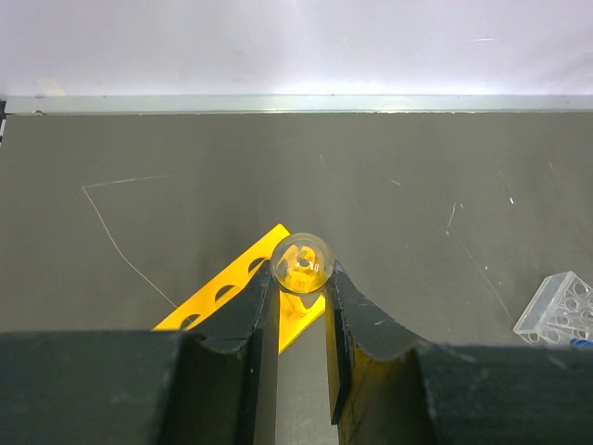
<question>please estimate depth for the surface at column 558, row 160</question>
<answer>434 millimeters</answer>
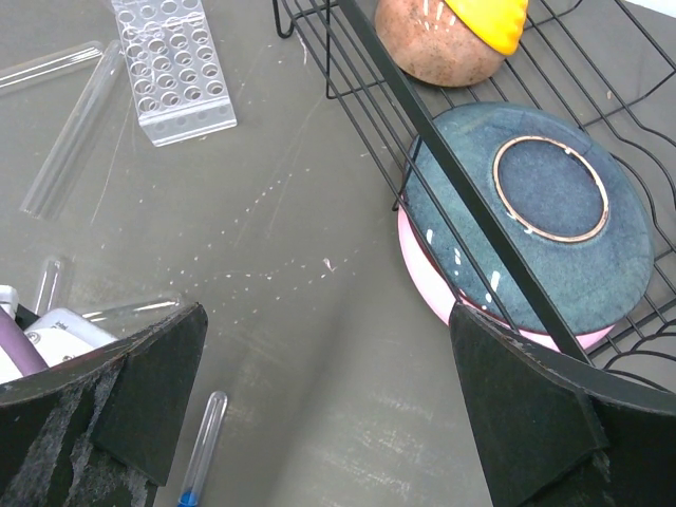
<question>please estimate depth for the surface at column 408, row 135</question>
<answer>379 millimeters</answer>
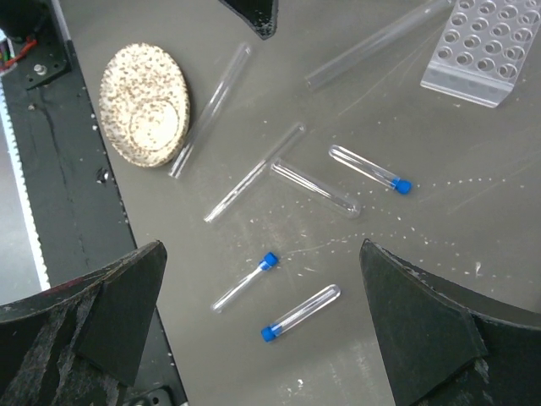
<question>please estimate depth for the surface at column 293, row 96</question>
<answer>369 millimeters</answer>
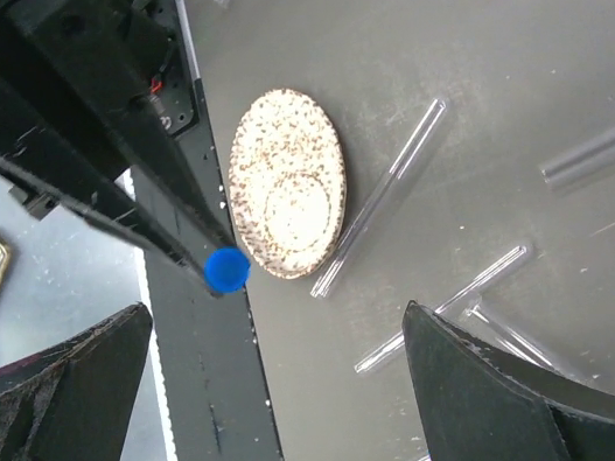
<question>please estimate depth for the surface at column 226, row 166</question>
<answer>442 millimeters</answer>
